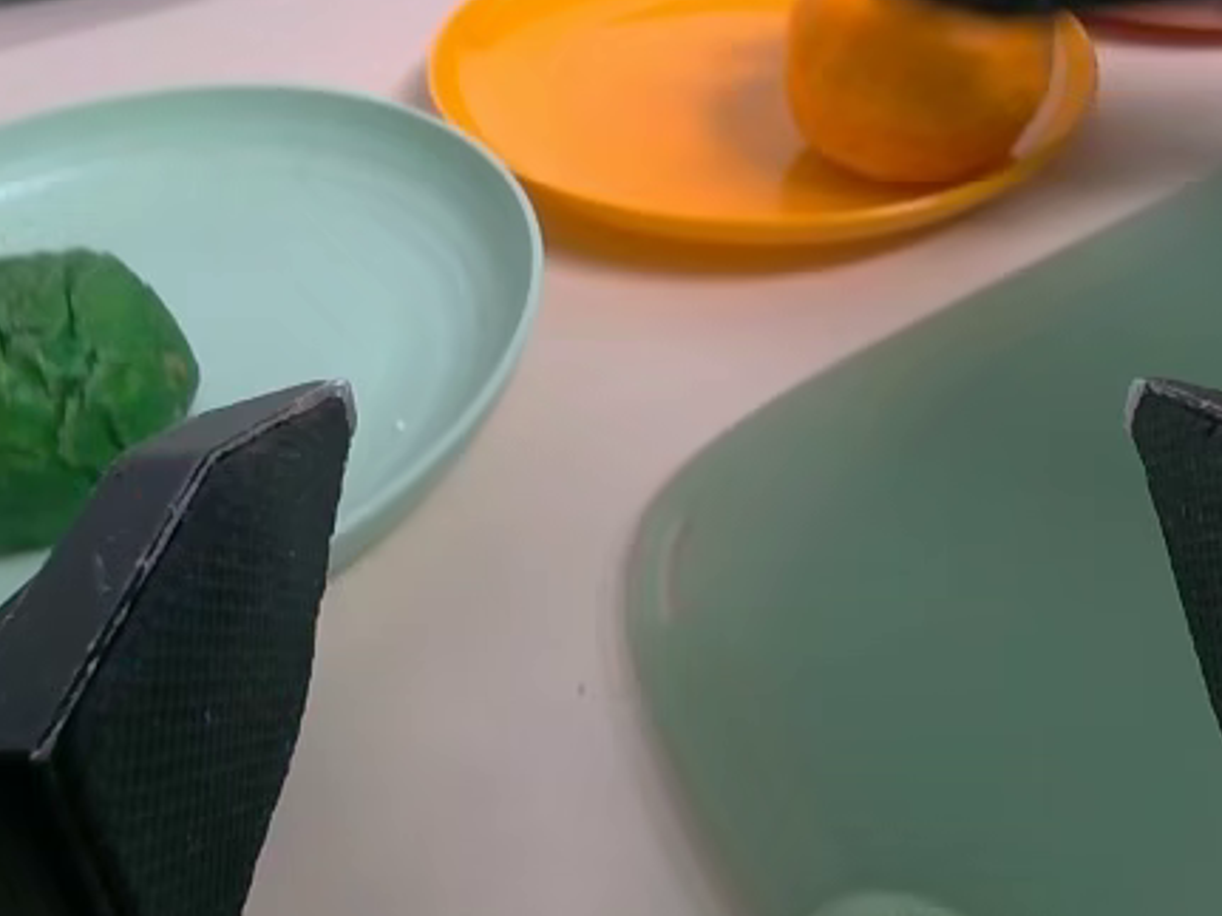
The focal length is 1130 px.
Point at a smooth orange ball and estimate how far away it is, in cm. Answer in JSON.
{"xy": [911, 69], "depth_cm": 27.4}
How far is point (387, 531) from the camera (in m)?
0.219
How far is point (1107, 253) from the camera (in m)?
0.278
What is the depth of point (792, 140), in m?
0.326
